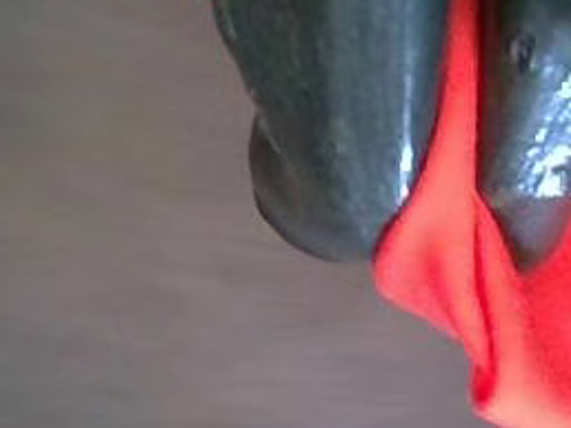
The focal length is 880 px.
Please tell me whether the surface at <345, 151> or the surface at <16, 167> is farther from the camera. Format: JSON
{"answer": "surface at <16, 167>"}
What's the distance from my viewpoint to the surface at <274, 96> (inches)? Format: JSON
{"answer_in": 2.5}
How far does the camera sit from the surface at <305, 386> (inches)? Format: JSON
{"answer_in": 14.9}
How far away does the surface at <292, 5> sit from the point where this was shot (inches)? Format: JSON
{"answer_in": 2.3}
